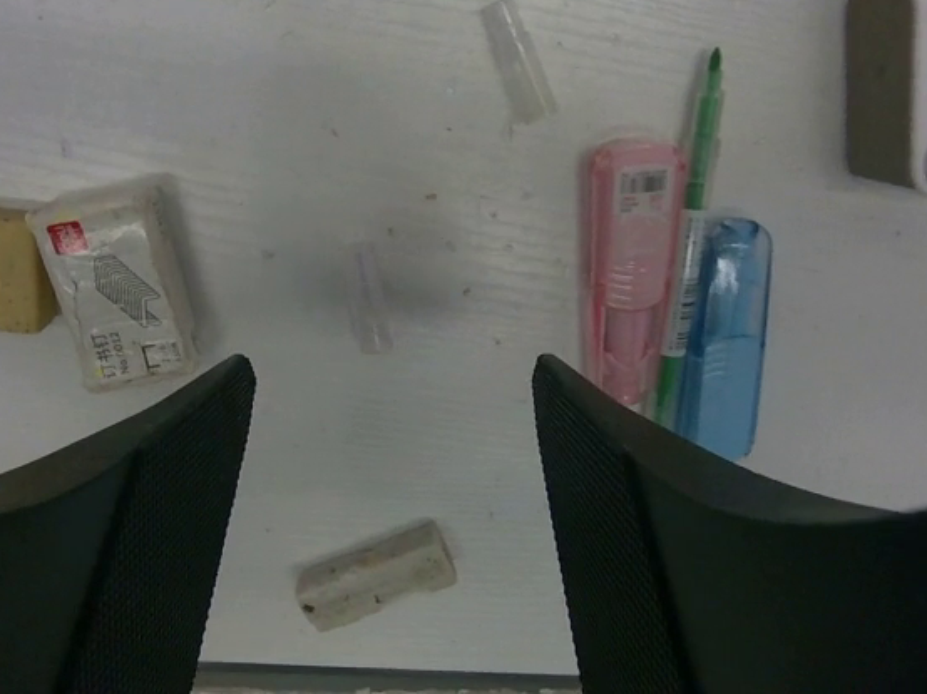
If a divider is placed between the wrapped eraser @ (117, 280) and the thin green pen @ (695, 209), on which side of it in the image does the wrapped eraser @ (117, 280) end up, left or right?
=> Left
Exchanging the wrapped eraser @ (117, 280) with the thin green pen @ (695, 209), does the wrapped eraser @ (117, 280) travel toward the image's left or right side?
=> Right
